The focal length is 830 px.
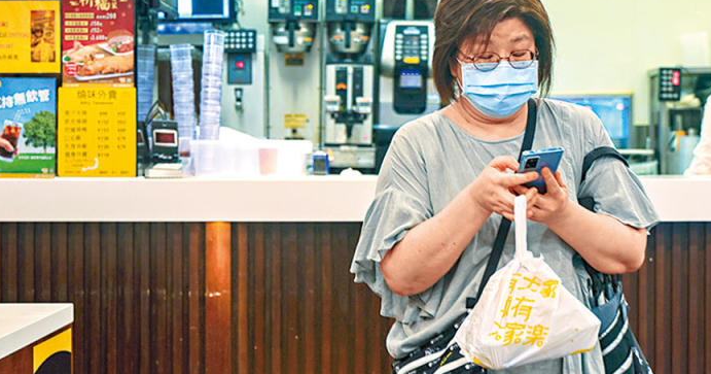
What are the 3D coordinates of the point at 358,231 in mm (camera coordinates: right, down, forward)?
(10, 146, 2736)

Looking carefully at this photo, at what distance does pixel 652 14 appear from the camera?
20.7ft

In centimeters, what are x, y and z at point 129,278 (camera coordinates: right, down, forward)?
(-75, 30, 273)

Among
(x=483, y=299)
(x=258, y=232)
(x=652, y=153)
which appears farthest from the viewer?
(x=652, y=153)

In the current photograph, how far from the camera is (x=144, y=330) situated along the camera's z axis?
2728mm

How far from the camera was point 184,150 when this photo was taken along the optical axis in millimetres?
3255

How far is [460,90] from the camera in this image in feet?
4.74

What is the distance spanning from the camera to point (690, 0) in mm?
6321

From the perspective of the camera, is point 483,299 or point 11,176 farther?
point 11,176

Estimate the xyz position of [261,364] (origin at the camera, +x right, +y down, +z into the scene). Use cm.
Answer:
(-31, 58, 272)

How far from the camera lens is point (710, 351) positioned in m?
2.71

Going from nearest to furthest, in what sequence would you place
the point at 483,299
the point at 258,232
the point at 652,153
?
the point at 483,299 < the point at 258,232 < the point at 652,153

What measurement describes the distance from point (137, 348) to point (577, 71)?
458cm

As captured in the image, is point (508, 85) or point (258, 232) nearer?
point (508, 85)

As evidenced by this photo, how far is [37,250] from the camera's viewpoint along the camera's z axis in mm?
2733

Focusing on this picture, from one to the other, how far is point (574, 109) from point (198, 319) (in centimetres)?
165

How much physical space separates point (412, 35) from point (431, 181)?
429cm

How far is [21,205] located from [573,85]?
4.65 meters

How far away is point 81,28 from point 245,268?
3.44 feet

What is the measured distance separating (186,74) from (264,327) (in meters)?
1.10

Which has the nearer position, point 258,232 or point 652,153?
point 258,232

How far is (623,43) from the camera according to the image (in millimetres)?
6356

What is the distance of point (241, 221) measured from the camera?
270 centimetres
